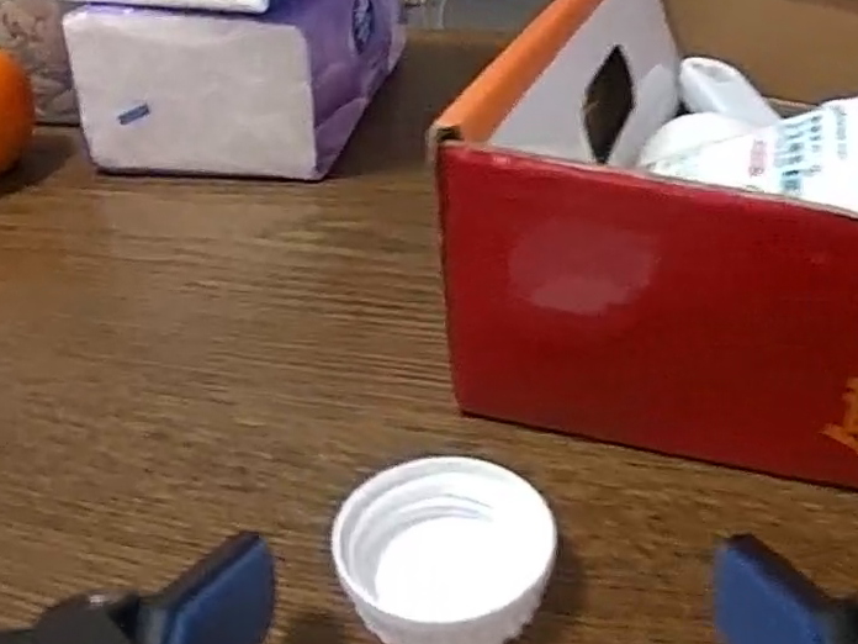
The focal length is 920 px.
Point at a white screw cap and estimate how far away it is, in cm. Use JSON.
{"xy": [445, 557], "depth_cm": 17.2}
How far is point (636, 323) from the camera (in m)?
0.190
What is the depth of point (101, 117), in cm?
32.1
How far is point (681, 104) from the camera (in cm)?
37.0
